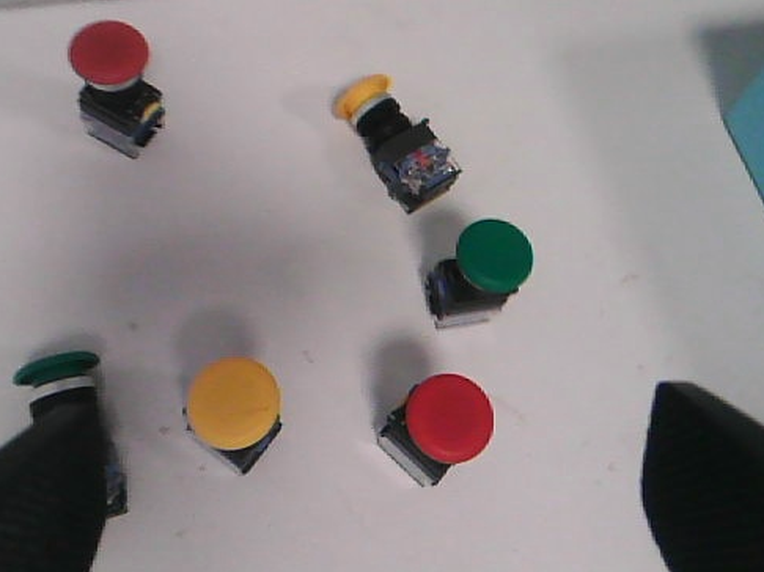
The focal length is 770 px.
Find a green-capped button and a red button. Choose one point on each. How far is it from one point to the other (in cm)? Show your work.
Green-capped button: at (495, 250), depth ≈ 37.4 cm
Red button: at (450, 415), depth ≈ 33.6 cm
Offset across the image ≈ 7.6 cm
Depth offset = 37.4 - 33.6 = 3.8 cm
Straight-line distance = √(offset across the image² + depth offset²) = √(7.6² + 3.8²) = 8.5 cm
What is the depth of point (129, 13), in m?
0.489
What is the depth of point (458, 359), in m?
0.427
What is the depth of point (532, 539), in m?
0.394
